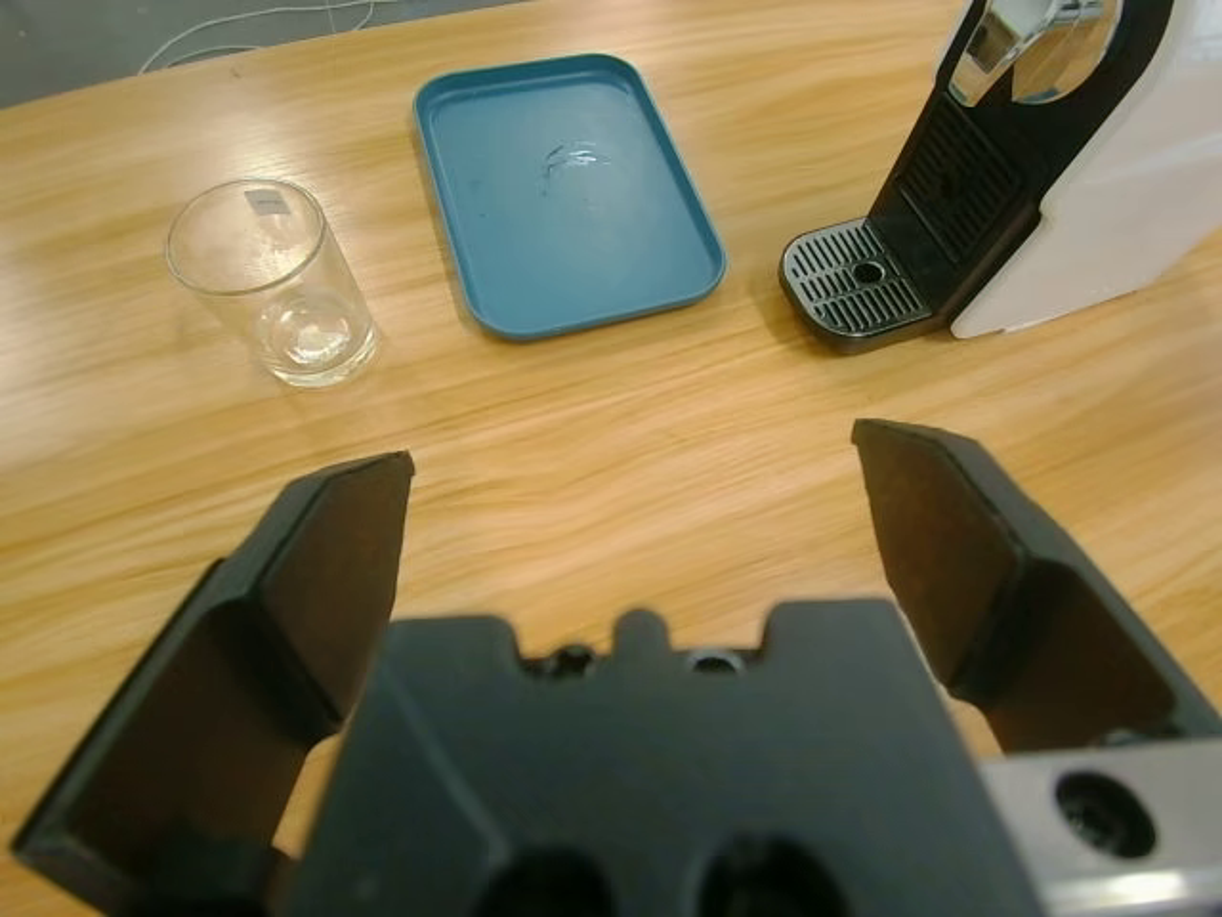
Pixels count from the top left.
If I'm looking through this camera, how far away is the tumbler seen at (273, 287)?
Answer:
Roughly 253 millimetres from the viewpoint.
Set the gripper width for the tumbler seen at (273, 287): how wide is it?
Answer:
Roughly 68 millimetres.
